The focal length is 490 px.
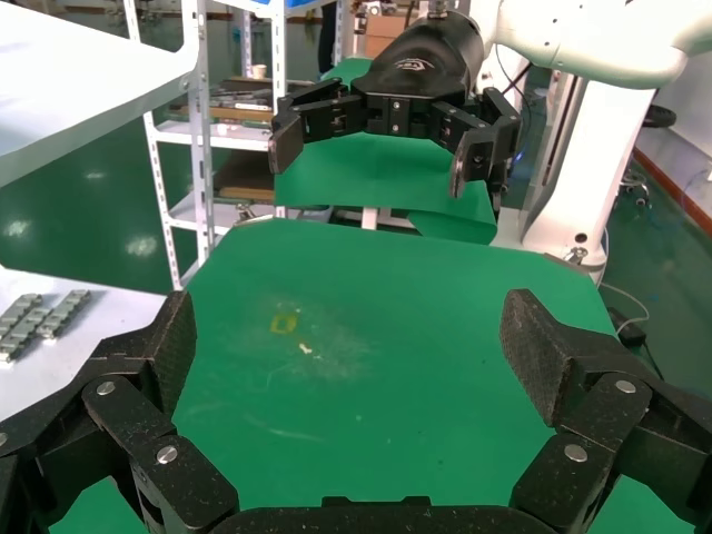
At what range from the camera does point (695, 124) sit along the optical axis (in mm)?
3269

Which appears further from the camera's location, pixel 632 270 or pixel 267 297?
pixel 632 270

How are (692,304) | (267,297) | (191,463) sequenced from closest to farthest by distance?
1. (191,463)
2. (267,297)
3. (692,304)

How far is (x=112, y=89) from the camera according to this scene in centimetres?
49.2

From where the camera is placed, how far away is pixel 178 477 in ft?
0.258

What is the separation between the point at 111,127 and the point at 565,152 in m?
1.673

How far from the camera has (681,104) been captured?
346.8cm

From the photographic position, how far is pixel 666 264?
2.630m

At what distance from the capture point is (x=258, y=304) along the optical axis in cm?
65.5

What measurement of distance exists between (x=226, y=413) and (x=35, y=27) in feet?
1.872

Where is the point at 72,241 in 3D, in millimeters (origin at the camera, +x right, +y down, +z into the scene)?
(-1370, -121, 2220)

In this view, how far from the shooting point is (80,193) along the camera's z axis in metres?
2.653

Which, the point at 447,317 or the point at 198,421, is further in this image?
the point at 447,317

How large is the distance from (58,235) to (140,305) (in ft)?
6.024

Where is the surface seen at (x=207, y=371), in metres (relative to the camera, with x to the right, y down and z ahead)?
(-0.171, 0.119, 0.540)

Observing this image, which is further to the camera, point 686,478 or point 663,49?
point 663,49

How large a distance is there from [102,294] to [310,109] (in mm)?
673

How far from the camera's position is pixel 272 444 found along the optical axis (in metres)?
0.467

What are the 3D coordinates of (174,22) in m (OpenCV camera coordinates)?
(-1.687, -2.262, 4.346)

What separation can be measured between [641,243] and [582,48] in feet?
8.699

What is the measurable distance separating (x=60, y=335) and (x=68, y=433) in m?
0.754

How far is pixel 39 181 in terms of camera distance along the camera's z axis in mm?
2715

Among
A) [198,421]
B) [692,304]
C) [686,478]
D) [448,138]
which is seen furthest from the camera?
[692,304]
